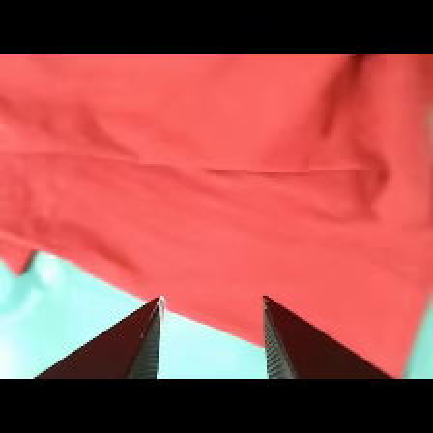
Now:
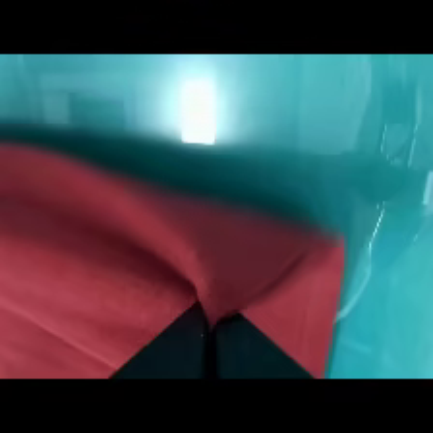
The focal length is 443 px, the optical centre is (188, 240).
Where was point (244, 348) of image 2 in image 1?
on the gripper
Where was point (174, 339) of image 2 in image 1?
on the gripper
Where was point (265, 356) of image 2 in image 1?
on the gripper
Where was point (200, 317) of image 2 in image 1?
on the gripper
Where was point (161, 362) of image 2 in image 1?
on the gripper
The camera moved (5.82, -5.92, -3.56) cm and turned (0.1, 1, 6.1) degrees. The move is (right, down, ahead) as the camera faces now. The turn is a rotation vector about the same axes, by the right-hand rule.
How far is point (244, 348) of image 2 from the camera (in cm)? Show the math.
In image 1: it moves with the camera, so can't triangulate
Estimated depth ≈ 12.8 cm
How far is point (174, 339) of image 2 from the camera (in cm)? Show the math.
In image 1: it moves with the camera, so can't triangulate
Estimated depth ≈ 12.8 cm
